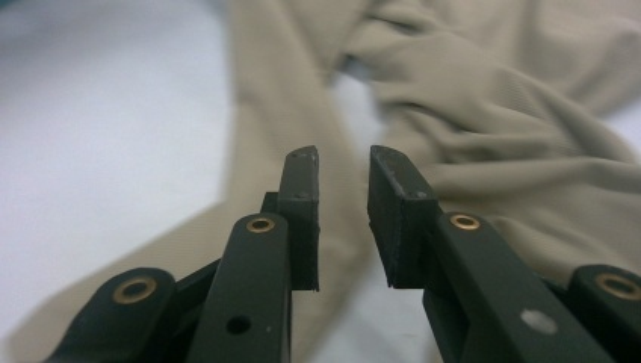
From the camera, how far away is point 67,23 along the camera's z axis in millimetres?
241

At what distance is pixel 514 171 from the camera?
10.5cm

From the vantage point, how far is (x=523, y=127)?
11.0 cm

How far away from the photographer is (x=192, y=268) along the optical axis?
0.14 m

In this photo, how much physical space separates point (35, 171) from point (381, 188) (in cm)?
19.9

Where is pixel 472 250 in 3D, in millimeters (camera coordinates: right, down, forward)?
(29, 13, 63)

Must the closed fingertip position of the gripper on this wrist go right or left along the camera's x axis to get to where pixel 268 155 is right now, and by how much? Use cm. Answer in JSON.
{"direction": "left", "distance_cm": 3.5}

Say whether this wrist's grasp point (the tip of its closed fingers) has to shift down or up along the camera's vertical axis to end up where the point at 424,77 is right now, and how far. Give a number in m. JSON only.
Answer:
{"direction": "up", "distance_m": 0.050}

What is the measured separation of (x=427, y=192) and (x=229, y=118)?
0.14m

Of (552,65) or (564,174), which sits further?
(552,65)

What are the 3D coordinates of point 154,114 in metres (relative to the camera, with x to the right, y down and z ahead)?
(-0.096, -0.039, 0.190)

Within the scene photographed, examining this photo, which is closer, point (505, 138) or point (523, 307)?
point (523, 307)

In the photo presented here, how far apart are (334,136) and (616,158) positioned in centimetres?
10.2

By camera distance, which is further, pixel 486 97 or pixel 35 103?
pixel 35 103

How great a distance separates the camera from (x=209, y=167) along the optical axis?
16.9cm

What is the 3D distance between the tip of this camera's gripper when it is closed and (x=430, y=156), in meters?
0.04

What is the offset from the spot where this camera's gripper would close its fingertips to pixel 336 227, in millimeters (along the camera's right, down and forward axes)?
(-2, 11, 15)

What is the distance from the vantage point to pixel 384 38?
0.548 feet

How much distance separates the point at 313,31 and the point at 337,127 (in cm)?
7.0

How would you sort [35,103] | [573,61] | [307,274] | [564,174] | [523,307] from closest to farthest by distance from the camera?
[523,307] < [307,274] < [564,174] < [573,61] < [35,103]

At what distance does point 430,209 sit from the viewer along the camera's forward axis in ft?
0.25

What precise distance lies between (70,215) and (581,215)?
0.22 m

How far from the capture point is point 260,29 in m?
0.20

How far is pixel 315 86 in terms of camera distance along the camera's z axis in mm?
172

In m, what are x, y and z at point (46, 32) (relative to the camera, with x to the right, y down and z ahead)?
(-0.200, -0.109, 0.239)

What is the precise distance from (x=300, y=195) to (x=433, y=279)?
3.5 centimetres

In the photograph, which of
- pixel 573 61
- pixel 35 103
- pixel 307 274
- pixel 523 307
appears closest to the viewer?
pixel 523 307
